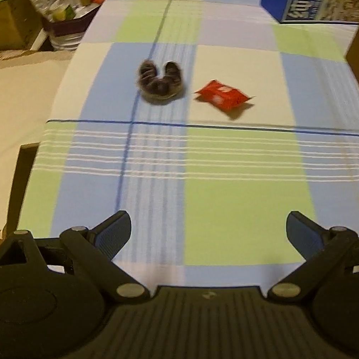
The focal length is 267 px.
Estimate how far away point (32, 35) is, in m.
0.878
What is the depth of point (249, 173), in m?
0.305
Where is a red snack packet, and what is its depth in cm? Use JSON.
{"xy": [224, 96], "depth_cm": 33.1}
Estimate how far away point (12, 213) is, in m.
0.377
